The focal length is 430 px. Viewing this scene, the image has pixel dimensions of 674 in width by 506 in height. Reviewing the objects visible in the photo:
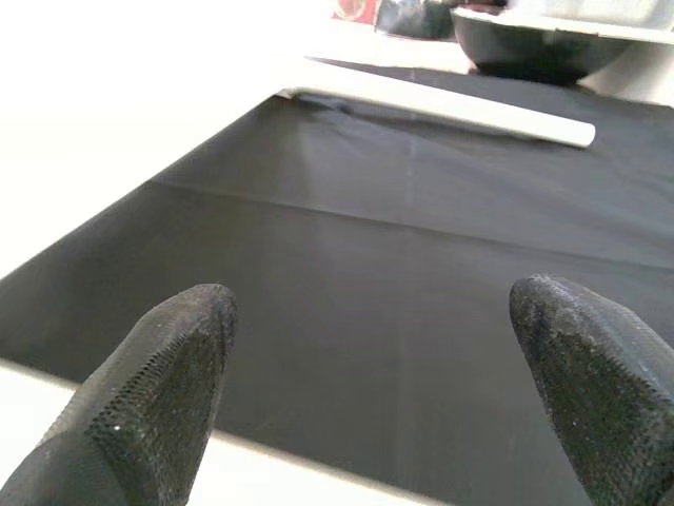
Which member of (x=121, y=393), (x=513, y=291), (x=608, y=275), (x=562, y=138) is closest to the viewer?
(x=121, y=393)

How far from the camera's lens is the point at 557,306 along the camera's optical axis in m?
0.081

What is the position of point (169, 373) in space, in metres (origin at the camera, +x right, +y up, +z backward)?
(-0.026, -0.019, -0.066)

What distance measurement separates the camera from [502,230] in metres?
0.324

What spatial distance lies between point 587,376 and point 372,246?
23.0cm

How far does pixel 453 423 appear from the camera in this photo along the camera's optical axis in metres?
0.191

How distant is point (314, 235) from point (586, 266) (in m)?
0.190

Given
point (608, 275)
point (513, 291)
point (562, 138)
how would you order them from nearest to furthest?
point (513, 291), point (608, 275), point (562, 138)

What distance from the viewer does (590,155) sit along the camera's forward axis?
0.440 metres

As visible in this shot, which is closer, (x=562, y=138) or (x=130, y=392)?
(x=130, y=392)

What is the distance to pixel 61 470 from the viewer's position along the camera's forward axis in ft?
0.173

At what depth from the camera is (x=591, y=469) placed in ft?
0.229

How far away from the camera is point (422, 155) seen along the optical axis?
0.413m

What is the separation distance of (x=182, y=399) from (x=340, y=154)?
352 mm

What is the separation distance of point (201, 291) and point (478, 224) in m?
0.274

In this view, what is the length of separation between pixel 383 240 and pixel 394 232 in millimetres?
14

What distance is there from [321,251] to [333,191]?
3.05 inches

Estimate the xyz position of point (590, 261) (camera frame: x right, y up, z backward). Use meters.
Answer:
(0.179, -0.010, -0.300)

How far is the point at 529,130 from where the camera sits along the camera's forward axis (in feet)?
1.471

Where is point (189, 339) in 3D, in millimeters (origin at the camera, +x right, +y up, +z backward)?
(-26, -16, -74)

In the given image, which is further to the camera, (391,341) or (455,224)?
(455,224)

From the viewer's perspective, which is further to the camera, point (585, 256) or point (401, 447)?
point (585, 256)

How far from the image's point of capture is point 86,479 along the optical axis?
0.176 ft
